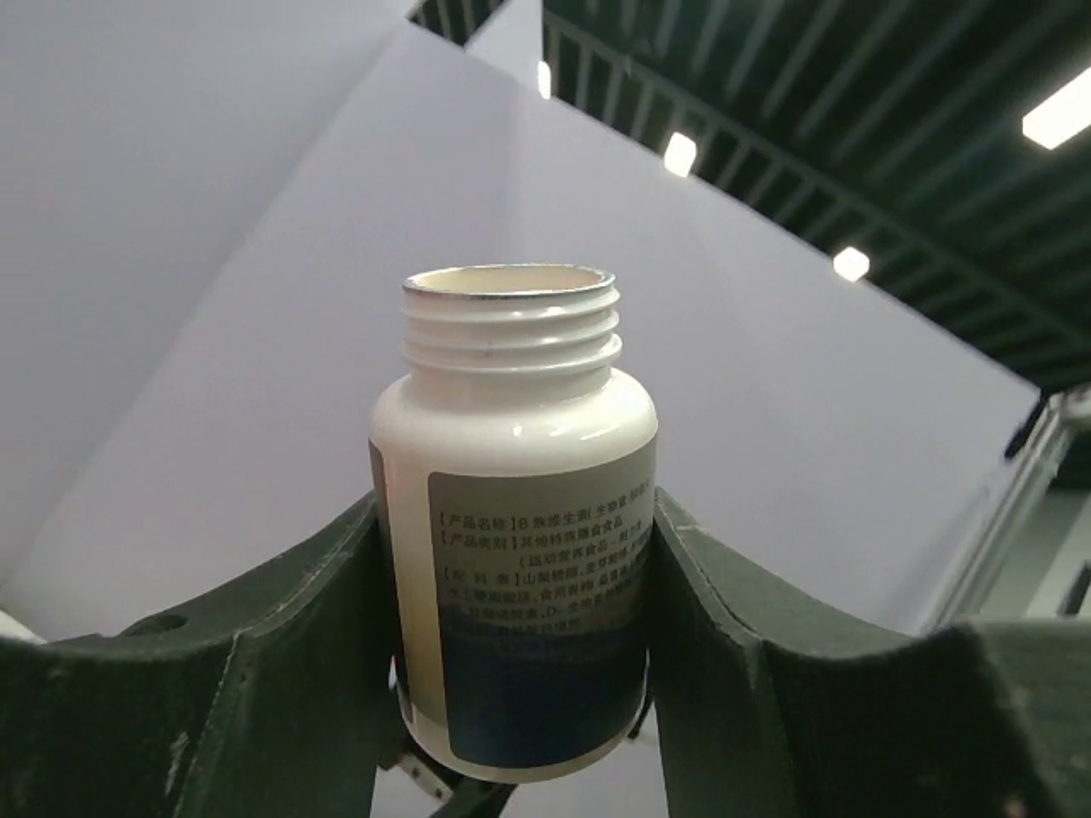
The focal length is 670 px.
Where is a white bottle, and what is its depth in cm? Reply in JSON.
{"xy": [513, 443], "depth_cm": 9.3}
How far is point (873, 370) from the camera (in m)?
0.825
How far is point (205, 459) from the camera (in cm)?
87.7
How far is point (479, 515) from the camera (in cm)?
9.5
